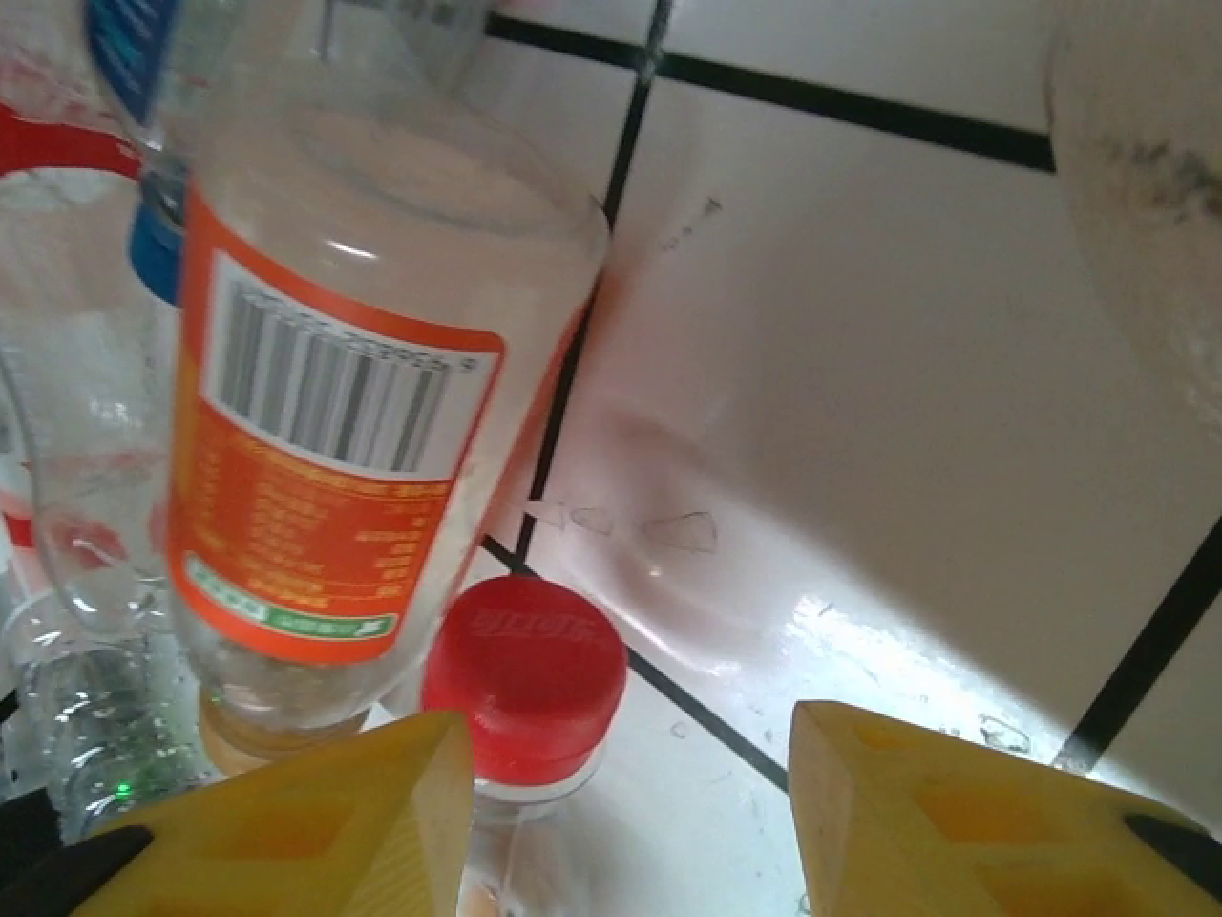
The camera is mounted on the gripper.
- If you cropped inward from the right edge of this photo, which would be cut off first, the orange-label bottle at (329, 409) or the red cap at (527, 658)?
A) the red cap
B) the orange-label bottle
- A
- To put a marker next to the orange-label bottle at (329, 409) on the side nearest the red cap at (527, 658), should it go on the left or right of the orange-label bottle at (329, 409) in the photo?
A) right
B) left
- A
